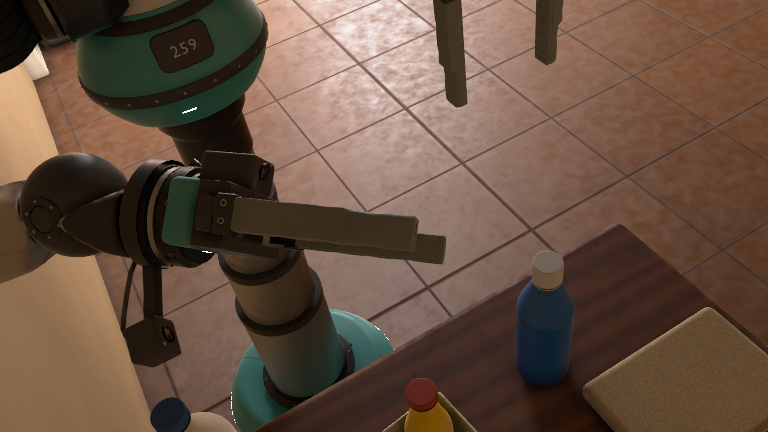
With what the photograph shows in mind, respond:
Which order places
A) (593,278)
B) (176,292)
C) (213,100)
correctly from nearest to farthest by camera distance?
(213,100) < (593,278) < (176,292)

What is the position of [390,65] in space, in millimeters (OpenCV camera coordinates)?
(27, -614, 2810)

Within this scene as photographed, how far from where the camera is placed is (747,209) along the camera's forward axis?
6.754 ft

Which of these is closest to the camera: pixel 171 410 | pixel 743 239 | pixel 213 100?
pixel 171 410

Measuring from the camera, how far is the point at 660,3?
9.330 feet

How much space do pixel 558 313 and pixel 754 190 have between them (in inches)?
63.90

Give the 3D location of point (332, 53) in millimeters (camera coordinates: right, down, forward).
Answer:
(-219, -691, 2927)

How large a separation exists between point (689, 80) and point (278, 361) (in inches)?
76.30

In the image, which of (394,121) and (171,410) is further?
(394,121)

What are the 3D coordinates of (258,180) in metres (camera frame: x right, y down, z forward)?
(-0.077, -0.022, 0.424)

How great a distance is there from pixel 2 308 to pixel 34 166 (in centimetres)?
107.2

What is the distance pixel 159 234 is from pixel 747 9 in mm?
2929

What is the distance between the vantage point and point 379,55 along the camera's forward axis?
9.413 feet

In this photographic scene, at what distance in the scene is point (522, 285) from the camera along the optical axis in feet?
3.318

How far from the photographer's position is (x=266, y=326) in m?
1.199

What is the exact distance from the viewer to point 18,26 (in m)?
0.710

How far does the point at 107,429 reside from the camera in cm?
135.7

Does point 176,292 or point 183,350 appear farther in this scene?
point 176,292

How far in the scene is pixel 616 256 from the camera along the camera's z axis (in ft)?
3.357

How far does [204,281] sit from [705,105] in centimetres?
179.4

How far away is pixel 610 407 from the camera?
2.755 feet

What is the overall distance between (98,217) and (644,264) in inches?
31.99

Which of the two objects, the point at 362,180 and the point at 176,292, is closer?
the point at 176,292
